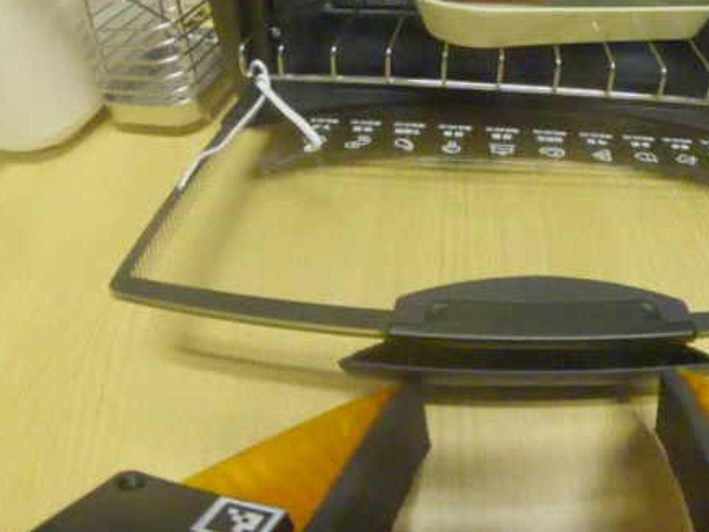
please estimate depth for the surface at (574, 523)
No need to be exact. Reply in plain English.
The depth at the surface at (574, 523) is 141 millimeters.
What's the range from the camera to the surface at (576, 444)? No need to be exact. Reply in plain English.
Looking through the camera, the surface at (576, 444) is about 159 millimeters away.
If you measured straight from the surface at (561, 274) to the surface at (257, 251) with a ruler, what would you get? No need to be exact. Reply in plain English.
The surface at (561, 274) and the surface at (257, 251) sit about 133 millimeters from each other.
